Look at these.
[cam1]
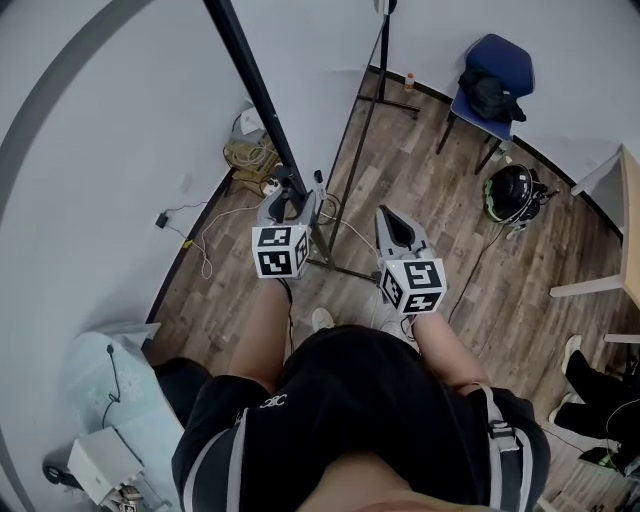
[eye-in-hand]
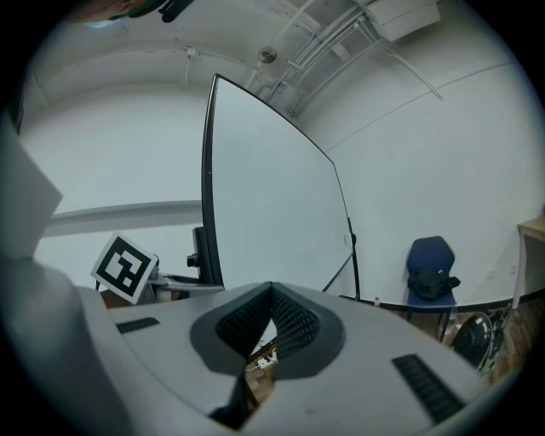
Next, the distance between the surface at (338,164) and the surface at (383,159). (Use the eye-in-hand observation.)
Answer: 1.8 feet
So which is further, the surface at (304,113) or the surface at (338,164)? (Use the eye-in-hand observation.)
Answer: the surface at (304,113)
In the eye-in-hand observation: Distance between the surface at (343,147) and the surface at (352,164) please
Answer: 0.9 feet
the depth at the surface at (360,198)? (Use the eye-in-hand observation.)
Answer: 4.3 feet
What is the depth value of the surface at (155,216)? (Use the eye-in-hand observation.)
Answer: 2.5 feet
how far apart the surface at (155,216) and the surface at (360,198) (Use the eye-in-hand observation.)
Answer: 6.6 feet
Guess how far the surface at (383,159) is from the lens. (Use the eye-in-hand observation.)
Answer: 3.4 feet
